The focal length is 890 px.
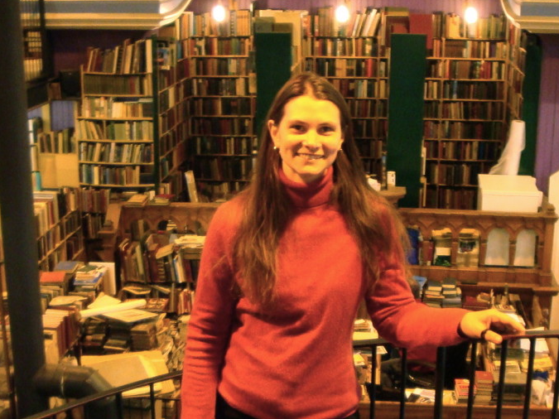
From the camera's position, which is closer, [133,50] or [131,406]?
[131,406]

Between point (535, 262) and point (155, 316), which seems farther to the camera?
point (535, 262)

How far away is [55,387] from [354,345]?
2.98 m

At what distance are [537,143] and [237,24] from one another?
4757 millimetres

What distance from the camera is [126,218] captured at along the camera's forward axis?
28.2 feet

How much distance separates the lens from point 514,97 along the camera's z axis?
35.7ft

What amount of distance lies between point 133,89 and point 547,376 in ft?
19.2

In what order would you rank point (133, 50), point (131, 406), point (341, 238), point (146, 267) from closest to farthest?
point (341, 238) < point (131, 406) < point (146, 267) < point (133, 50)

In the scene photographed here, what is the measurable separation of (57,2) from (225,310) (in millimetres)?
8963

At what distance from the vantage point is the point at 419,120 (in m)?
8.89

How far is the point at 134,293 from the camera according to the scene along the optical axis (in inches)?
311

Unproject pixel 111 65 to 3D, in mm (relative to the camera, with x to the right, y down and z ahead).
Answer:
(-1899, -1633, 10161)

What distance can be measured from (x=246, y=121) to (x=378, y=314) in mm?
10707

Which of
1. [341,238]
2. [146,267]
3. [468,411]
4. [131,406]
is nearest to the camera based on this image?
[341,238]

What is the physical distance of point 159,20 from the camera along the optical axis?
10.2 m

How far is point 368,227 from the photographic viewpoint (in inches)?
78.7

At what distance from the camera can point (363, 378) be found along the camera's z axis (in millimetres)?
6519

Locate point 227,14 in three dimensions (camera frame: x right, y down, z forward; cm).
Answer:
(-72, -271, 1245)

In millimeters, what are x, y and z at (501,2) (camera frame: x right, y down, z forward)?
(2898, -2698, 11531)

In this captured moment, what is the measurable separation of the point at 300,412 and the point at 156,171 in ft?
28.4

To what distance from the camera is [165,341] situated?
7.06 metres

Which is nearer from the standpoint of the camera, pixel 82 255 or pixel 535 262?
pixel 535 262

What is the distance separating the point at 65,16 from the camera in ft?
33.7
